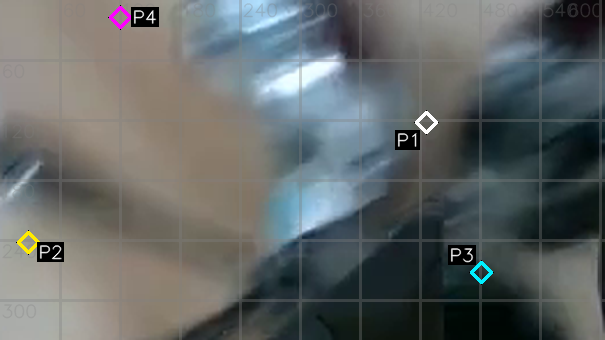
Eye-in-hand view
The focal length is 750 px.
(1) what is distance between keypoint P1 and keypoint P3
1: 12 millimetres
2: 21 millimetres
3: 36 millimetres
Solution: 3
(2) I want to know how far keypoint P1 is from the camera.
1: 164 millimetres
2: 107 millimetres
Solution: 1
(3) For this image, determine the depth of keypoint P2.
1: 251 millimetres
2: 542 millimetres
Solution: 1
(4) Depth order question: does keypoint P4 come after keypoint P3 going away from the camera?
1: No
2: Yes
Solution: 2
